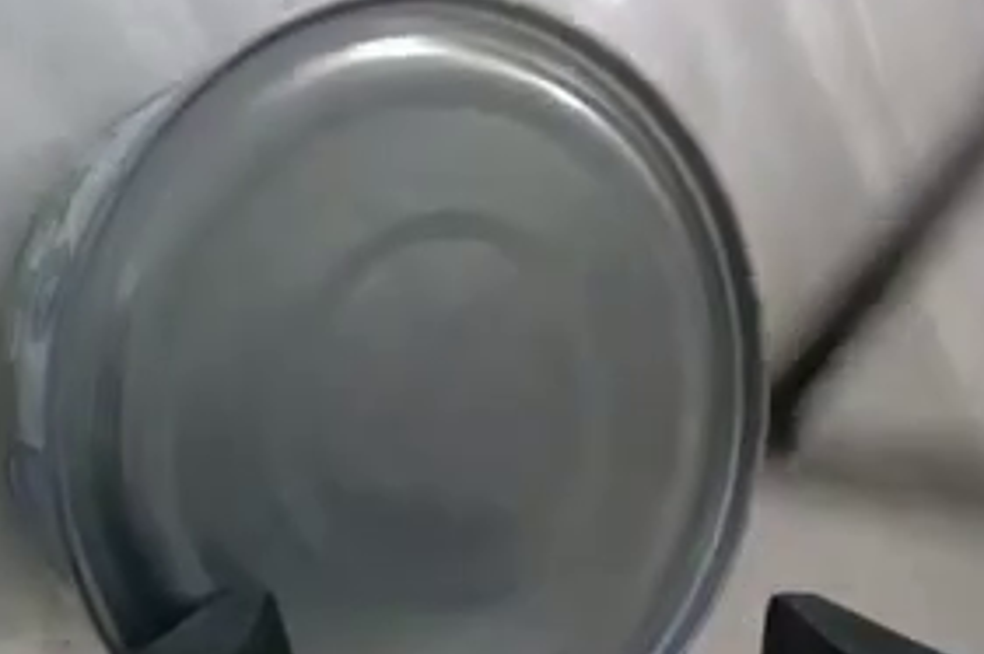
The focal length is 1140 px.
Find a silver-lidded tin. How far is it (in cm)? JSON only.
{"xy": [407, 449], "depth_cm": 11.1}
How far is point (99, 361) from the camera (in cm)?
10.0
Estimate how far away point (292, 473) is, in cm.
10.7
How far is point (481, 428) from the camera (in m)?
0.113
